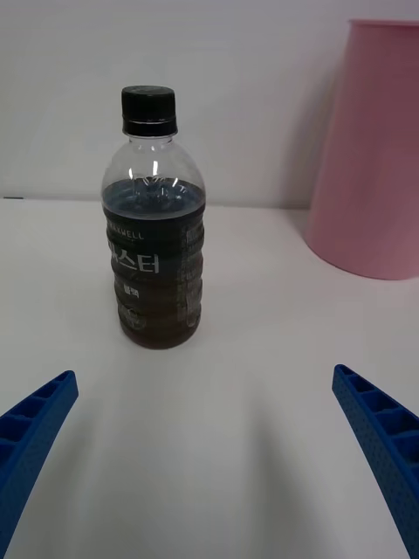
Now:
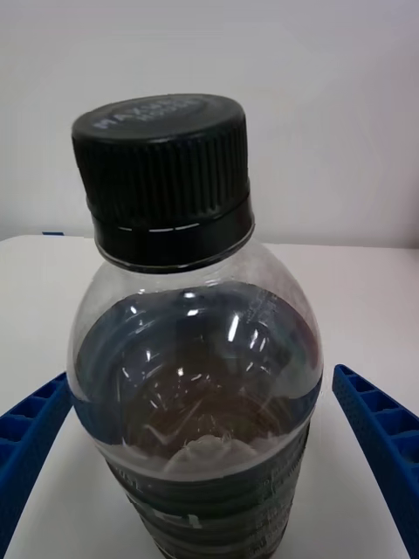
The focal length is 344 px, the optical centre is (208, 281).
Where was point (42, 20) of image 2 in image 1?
[23, 30]
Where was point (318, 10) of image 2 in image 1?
[216, 50]
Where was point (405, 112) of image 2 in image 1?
[271, 117]
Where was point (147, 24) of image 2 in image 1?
[104, 44]
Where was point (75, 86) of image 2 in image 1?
[46, 80]
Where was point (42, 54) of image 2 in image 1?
[21, 54]
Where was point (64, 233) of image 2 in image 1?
[24, 198]
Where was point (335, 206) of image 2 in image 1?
[234, 179]
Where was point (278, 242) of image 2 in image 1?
hidden
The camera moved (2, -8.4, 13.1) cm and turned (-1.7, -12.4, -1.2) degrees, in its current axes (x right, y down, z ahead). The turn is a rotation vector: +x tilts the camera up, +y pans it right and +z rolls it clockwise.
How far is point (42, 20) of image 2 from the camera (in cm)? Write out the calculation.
Same point in image 1: (23, 30)
Lens distortion: small
Without the rotation = (23, 30) rotated by (1.7, 12.4, 1.2) degrees = (112, 33)
Parallax in x = 112 − 42 = 70 px
Pixels from centre = 112 − 208 = -96 px
Depth = (focal length × move right − pixels from centre × move ahead) / parallax = (344 × 2 − (-96) × 13.1) / 70 = (688 − (-1257.6)) / 70 = 1945.6 / 70 = 27.8 cm
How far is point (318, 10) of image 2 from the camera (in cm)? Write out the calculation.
Same point in image 1: (216, 50)
Lens distortion: small
Without the rotation = (216, 50) rotated by (1.7, 12.4, 1.2) degrees = (298, 28)
Parallax in x = 298 − 318 = -20 px
Pixels from centre = 298 − 208 = 90 px
Depth = (focal length × move right − pixels from centre × move ahead) / parallax = (344 × 2 − 90 × 13.1) / (-20) = (688 − 1179) / (-20) = -491 / (-20) = 24.6 cm
